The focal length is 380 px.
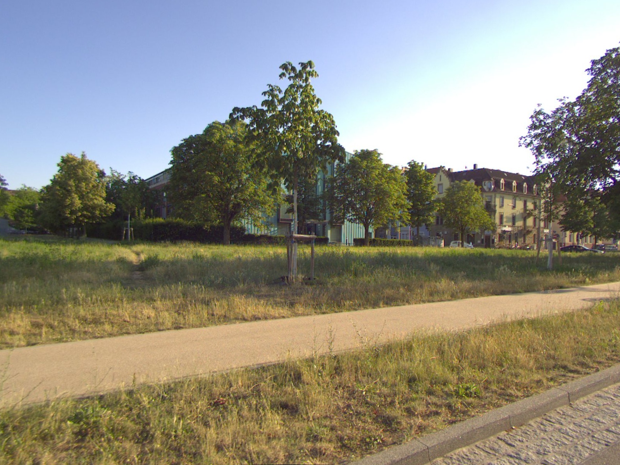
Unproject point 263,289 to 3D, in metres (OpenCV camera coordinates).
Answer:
(-1.02, 1.20, 8.29)

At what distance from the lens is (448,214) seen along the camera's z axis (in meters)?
51.4

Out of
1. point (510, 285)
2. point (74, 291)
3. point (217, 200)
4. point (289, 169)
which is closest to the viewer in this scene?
point (74, 291)

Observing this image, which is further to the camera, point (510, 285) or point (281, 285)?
point (510, 285)

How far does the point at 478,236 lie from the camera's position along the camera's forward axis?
8080 centimetres

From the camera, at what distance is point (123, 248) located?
944 inches

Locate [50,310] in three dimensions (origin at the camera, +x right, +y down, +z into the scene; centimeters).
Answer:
(-410, 118, 581)

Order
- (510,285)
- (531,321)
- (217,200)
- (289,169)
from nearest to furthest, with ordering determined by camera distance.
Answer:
(531,321)
(289,169)
(510,285)
(217,200)

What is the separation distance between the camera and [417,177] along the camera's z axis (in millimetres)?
46642

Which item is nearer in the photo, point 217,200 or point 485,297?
point 485,297

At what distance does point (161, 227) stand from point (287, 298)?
32.1m

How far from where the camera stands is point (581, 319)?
22.9ft

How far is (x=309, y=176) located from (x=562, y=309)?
20.6 ft

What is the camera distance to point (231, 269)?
11693 mm

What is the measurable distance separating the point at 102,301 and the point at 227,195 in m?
26.1

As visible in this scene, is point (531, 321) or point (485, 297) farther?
point (485, 297)

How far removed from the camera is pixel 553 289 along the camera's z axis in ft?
36.1

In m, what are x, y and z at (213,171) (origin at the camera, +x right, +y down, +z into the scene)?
(-7.57, -4.59, 29.53)

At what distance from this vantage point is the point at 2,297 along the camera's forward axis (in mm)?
6118

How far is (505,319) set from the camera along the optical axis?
6.61 meters

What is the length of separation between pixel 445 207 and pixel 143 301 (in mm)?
49450

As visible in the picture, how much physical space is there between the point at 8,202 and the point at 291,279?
2630 centimetres

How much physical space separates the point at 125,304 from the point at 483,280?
29.8 feet
